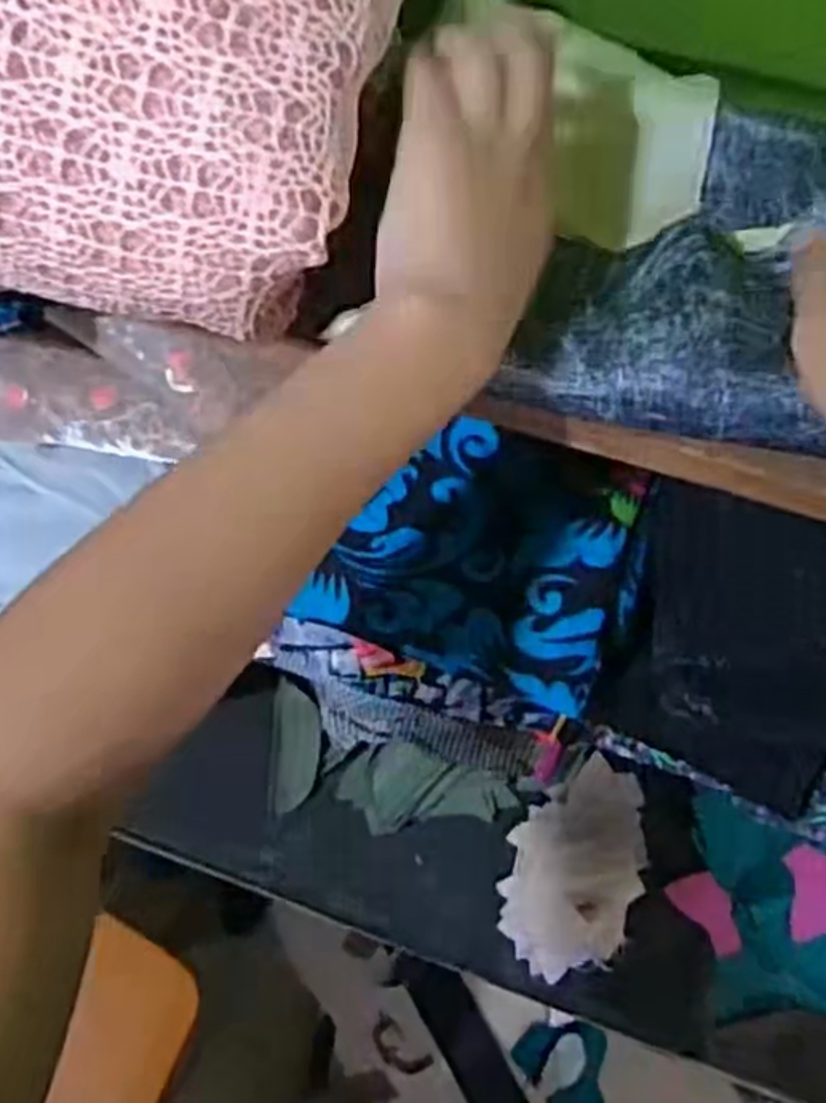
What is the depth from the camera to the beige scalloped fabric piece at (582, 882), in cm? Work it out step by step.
Opposite edges: (598, 752), (555, 982)
Actual size across the line of sight ≈ 17.9 cm
Size in the image = √((598 - 555)² + (982 - 752)²) = 234 px
Focal length ≈ 1000 px
Distance from the camera = focal length · actual size / size in the image = 1000 · 17.9 / 234 = 76.5 cm
